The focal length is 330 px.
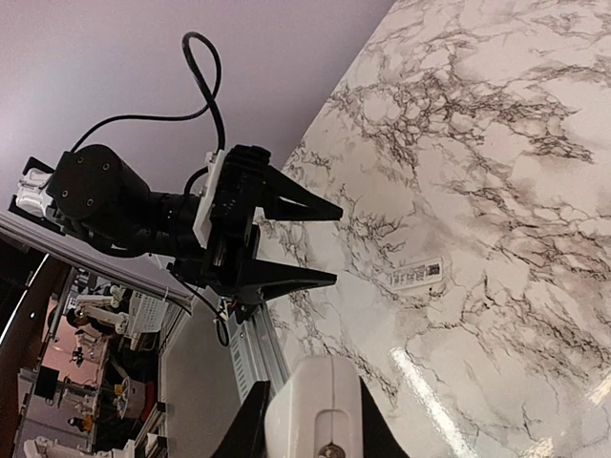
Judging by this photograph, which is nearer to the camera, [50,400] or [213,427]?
[213,427]

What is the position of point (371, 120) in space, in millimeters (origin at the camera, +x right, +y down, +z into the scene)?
(114, -164, 483)

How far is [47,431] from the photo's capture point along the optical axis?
221.5 centimetres

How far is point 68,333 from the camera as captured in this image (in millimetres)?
3135

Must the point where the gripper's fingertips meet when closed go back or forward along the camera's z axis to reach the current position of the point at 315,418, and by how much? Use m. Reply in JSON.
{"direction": "back", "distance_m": 0.037}

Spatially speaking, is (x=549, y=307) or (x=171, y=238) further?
(x=171, y=238)

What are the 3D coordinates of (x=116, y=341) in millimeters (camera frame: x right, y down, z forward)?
(-1998, 1260, 3105)

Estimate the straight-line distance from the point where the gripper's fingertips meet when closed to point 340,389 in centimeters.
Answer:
3.6

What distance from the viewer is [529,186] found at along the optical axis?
234 millimetres

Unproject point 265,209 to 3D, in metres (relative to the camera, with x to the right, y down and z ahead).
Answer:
(-0.030, -0.016, 0.301)

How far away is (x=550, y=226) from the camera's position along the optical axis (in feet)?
0.677

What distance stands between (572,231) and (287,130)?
2.052ft

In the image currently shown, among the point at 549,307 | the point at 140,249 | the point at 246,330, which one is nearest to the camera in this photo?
the point at 549,307

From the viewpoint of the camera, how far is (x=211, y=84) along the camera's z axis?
638mm

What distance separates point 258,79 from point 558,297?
2.169 ft

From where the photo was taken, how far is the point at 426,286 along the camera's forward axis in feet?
0.953

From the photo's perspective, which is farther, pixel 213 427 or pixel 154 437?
pixel 154 437

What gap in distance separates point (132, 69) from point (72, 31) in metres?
0.171

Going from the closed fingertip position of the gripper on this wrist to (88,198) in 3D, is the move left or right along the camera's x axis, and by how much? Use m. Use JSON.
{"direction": "left", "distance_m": 0.142}

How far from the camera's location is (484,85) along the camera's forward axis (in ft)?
1.027

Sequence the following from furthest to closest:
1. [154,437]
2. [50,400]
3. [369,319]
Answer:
[50,400], [154,437], [369,319]

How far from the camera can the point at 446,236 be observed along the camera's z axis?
0.963ft

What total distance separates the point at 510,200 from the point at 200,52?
62.7 cm

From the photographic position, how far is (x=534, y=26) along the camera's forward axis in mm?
266

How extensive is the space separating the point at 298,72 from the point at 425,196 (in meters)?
0.476

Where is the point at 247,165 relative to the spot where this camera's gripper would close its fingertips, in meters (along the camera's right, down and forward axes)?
(-0.031, -0.086, 0.091)

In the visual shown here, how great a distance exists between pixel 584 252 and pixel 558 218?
0.037 meters
